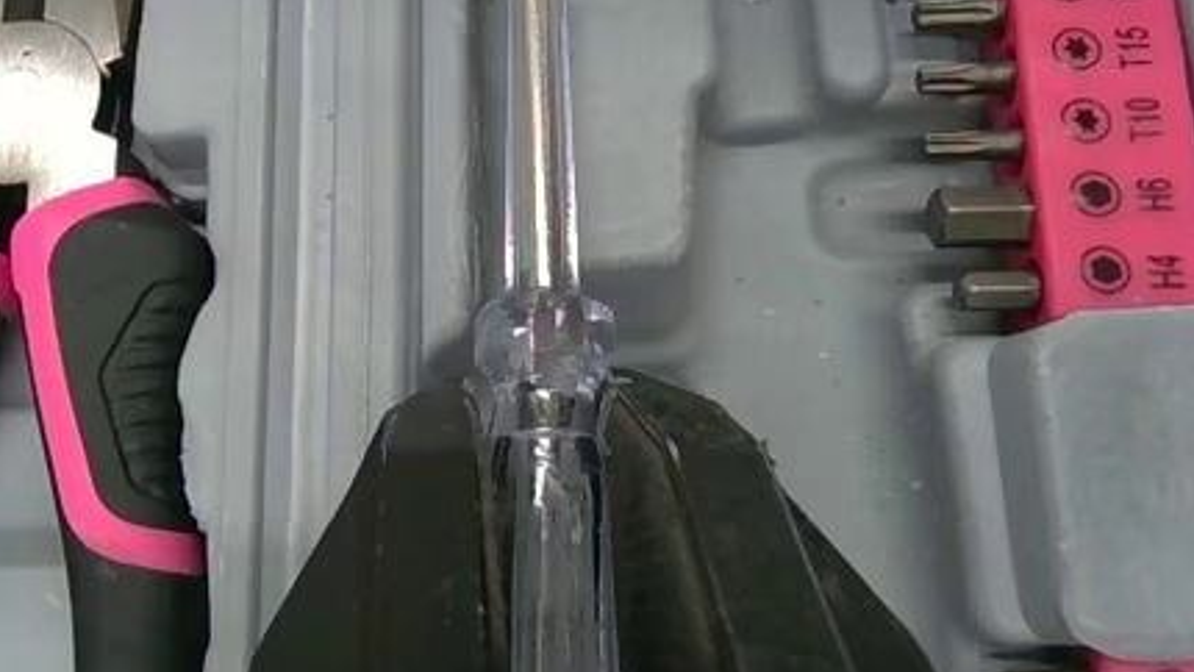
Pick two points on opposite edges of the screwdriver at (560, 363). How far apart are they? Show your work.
True size ≈ 1.2 cm
Opposite edges: (479, 366), (606, 362)
Size in the image = √((606 − 479)² + (366 − 362)²) = 127 px
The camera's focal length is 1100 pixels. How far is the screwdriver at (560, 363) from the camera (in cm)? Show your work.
Distance = focal length × true size ÷ size in the image = 1100 × 1.2 ÷ 127 = 10.4 cm
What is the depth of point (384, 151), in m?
0.119
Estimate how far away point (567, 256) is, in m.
0.109
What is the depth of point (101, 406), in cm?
11.5
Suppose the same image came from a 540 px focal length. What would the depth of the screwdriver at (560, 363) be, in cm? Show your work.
Distance = focal length × true size ÷ size in the image = 540 × 1.2 ÷ 127 = 5.1 cm
